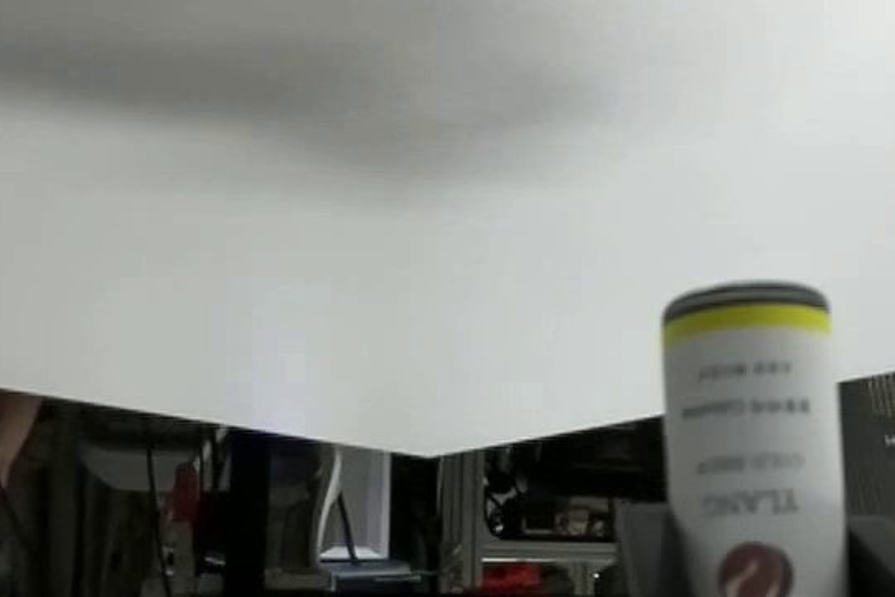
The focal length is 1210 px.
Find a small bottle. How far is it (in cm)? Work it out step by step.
Position in the image: (744, 330)
Edges: (688, 572), (846, 561)
Apparent span = sqrt((846 - 688)**2 + (572 - 561)**2) = 158 px
Actual span ~ 2.0 cm
Distance = focal length * actual span / apparent span = 1210 * 2.0 / 158 = 15.3 cm
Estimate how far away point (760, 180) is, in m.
0.23
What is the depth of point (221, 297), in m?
0.30
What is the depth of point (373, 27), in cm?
17.6
